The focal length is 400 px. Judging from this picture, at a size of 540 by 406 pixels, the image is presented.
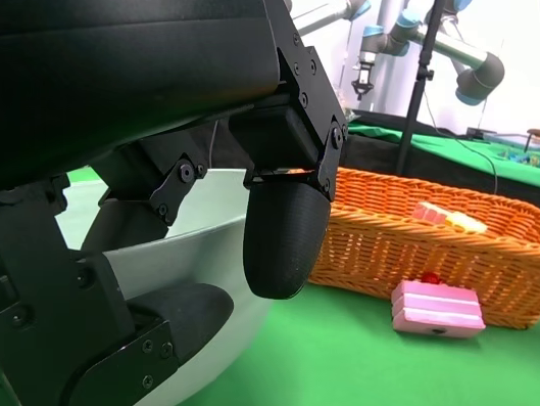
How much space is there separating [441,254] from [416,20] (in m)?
1.379

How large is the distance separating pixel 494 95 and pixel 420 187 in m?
1.701

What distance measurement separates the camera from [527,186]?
0.929 meters

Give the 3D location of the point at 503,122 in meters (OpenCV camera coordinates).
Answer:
(1.139, -0.393, 1.878)

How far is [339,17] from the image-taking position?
171.1cm

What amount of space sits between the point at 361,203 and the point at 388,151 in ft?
1.730

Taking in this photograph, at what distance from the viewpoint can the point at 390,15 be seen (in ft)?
5.644

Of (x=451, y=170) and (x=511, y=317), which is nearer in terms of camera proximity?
(x=511, y=317)

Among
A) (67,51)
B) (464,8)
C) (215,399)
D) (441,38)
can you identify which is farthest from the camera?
(464,8)

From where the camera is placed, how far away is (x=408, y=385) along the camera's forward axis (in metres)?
0.266

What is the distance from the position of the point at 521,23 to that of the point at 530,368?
1999 mm

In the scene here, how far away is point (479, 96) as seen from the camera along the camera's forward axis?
1570 millimetres

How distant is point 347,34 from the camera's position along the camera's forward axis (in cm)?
196.1

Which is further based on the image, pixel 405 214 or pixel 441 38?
pixel 441 38

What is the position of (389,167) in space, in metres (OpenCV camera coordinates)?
(0.302, -0.090, 0.996)

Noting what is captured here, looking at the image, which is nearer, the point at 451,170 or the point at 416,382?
the point at 416,382

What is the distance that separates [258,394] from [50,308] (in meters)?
0.207

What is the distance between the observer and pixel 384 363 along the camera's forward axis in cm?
28.5

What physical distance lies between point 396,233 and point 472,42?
1.868 m

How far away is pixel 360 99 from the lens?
1.763m

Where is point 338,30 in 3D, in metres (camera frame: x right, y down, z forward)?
(0.344, -0.865, 1.981)

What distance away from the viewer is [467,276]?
338 millimetres

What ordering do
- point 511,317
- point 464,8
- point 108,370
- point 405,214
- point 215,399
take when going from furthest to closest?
point 464,8 → point 405,214 → point 511,317 → point 215,399 → point 108,370
